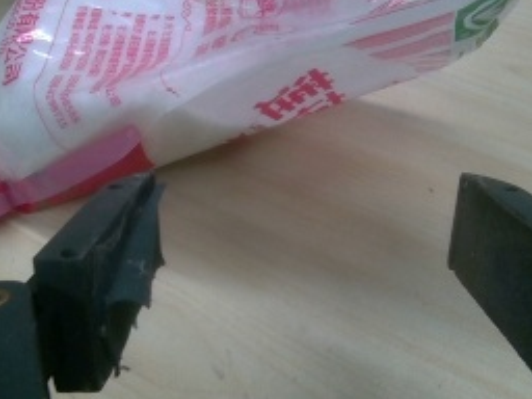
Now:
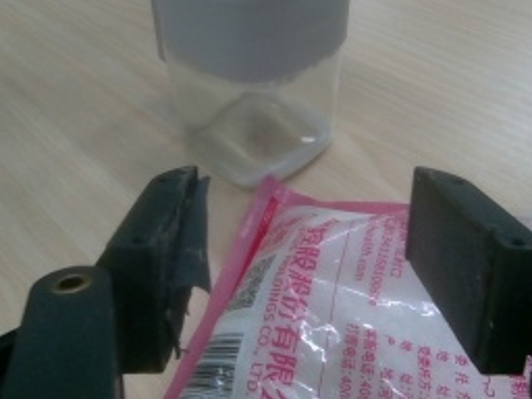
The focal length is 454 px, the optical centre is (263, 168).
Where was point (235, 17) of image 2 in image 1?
out of view
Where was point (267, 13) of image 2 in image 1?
out of view
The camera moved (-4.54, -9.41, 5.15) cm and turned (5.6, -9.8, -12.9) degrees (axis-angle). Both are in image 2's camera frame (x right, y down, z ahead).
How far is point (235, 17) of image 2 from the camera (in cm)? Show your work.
Same point in image 1: out of view, so can't triangulate
Estimated depth ~ 16.3 cm
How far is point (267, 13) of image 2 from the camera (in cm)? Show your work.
Same point in image 1: out of view, so can't triangulate
Estimated depth ~ 16.4 cm
